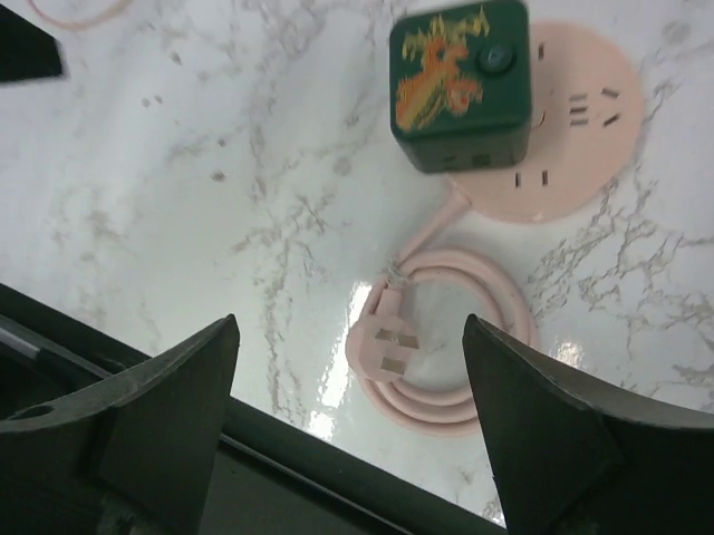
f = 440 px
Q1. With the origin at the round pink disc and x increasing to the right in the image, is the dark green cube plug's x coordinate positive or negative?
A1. negative

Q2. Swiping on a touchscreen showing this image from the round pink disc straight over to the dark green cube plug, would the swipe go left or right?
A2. left

